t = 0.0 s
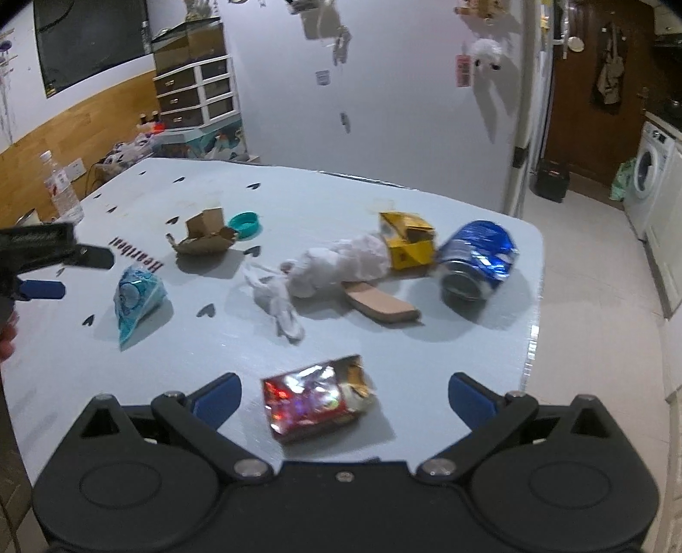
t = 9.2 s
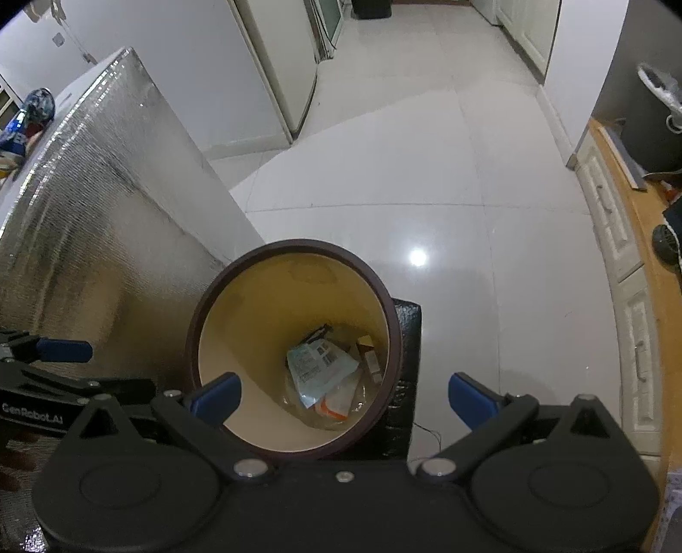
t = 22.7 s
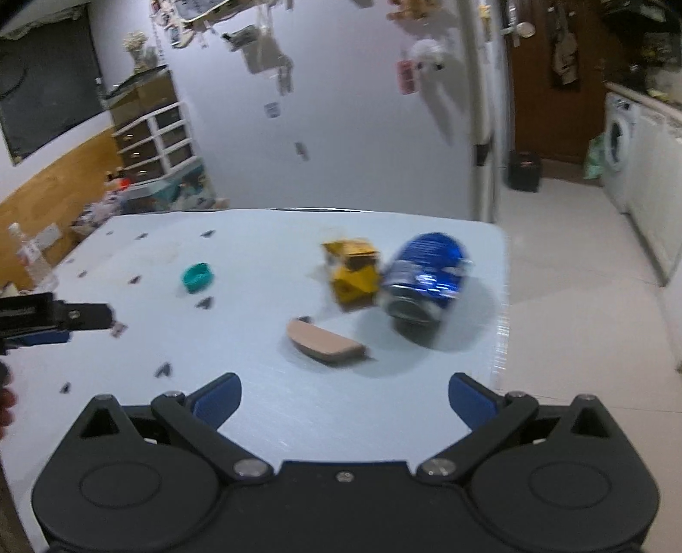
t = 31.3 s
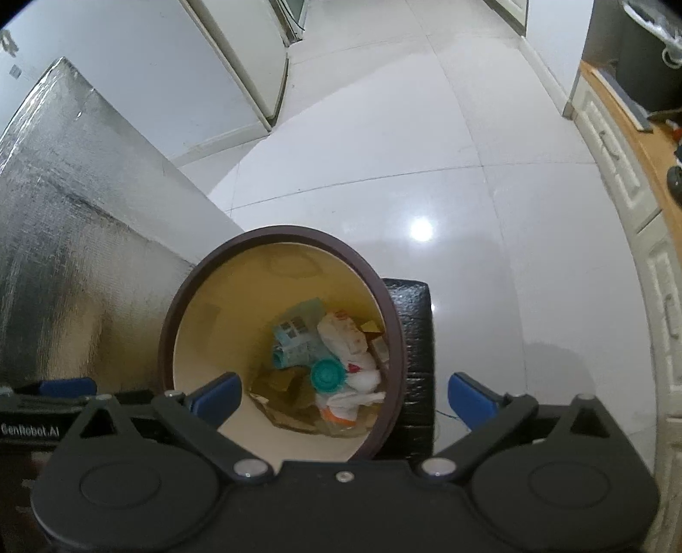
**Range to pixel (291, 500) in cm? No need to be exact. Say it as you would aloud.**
five centimetres

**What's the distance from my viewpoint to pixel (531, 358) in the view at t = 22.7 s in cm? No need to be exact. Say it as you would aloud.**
one hundred three centimetres

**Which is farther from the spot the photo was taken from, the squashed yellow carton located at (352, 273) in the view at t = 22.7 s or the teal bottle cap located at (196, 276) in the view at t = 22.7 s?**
the teal bottle cap

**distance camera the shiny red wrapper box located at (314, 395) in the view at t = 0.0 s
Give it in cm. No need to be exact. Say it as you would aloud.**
twenty-four centimetres

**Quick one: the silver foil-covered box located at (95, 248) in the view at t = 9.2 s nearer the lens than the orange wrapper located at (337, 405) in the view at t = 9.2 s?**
yes

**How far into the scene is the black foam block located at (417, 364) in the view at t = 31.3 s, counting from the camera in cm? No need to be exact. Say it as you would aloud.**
forty-eight centimetres

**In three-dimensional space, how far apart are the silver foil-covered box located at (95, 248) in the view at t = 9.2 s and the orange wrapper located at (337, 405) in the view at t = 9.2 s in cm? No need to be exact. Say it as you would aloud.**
forty-three centimetres

